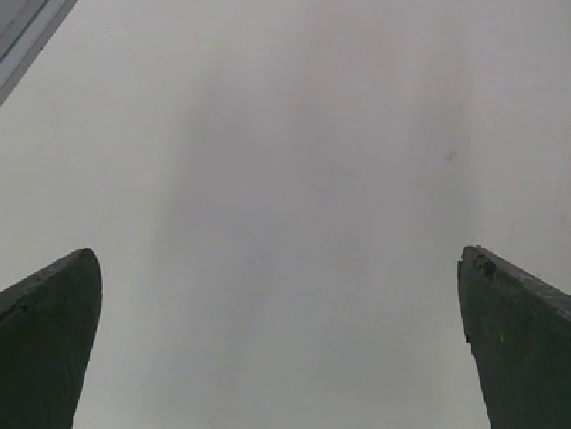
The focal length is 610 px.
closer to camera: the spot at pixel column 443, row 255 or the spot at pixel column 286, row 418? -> That's the spot at pixel column 286, row 418.
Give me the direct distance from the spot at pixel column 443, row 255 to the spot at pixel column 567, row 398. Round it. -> roughly 8 inches
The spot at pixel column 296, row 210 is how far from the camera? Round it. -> Approximately 12 inches.
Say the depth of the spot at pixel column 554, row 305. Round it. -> 4 inches from the camera.
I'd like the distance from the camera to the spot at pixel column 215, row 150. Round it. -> Roughly 13 inches.
